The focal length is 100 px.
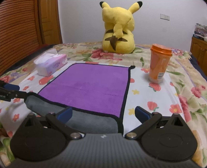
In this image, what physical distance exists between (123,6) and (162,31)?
755 millimetres

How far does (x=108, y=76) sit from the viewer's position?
363 millimetres

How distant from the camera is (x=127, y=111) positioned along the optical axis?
23.3 centimetres

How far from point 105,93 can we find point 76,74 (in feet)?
0.554

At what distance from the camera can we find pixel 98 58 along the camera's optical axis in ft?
1.969

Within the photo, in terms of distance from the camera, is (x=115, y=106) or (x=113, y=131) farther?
(x=115, y=106)

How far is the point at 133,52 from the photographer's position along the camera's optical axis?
675mm

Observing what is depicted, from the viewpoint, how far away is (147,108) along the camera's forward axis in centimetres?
23.7

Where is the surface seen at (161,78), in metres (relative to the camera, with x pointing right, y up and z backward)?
(0.217, 0.022, -0.315)

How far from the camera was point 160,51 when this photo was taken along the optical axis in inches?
10.01

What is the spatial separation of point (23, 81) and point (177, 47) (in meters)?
2.031

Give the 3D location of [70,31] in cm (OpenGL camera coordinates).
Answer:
(-69.3, 107.5, -165.4)

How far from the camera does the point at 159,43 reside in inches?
52.35

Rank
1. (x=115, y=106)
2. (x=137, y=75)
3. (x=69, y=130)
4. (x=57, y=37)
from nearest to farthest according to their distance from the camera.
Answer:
(x=69, y=130)
(x=115, y=106)
(x=137, y=75)
(x=57, y=37)

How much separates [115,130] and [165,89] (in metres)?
0.249

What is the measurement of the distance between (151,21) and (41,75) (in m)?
1.649

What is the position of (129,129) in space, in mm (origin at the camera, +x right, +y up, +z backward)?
(56, -100, -190)

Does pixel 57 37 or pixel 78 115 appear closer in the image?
pixel 78 115

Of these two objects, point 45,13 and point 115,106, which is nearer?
point 115,106

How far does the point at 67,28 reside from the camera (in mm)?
1618

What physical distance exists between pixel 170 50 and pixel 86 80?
0.320 m

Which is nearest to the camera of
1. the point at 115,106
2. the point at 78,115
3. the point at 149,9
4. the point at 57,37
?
the point at 78,115

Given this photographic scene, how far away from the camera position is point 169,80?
1.104 feet
